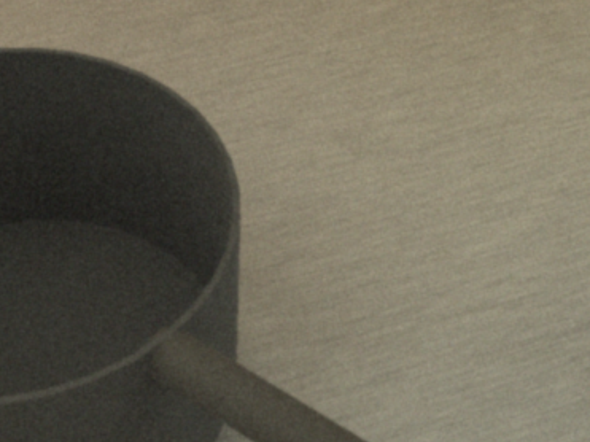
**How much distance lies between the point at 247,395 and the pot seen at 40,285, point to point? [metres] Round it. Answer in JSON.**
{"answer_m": 0.22}

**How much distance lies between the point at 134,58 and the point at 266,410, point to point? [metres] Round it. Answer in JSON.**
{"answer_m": 0.37}

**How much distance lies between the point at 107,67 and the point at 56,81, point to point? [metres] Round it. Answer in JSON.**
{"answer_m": 0.03}

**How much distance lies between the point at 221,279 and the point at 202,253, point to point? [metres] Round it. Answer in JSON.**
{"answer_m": 0.12}

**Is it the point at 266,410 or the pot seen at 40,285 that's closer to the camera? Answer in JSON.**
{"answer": "point at 266,410"}

